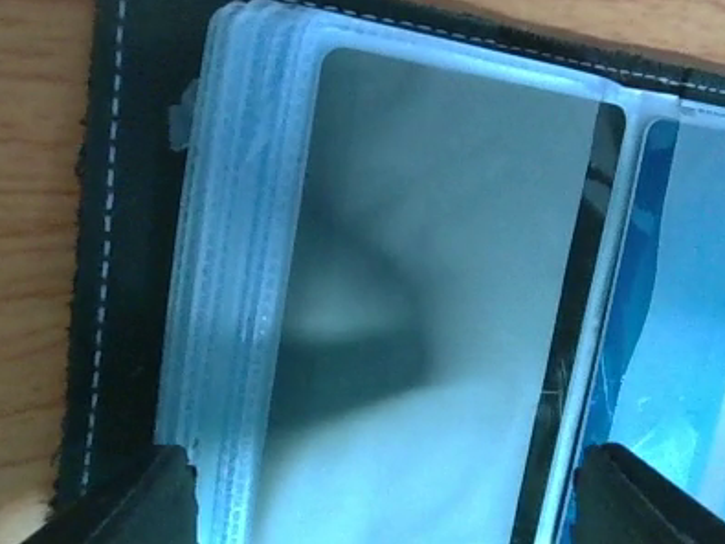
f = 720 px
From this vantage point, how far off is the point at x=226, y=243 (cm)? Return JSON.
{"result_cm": 9}
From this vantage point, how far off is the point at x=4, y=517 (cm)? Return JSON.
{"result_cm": 10}
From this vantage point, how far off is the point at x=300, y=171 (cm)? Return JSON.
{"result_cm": 9}
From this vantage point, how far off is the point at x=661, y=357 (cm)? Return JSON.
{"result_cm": 13}
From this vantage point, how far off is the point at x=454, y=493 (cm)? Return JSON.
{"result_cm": 12}
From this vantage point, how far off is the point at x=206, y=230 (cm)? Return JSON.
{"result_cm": 9}
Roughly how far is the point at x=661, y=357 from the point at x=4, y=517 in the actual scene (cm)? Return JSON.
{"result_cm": 11}
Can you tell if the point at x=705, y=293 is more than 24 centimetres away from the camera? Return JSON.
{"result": false}
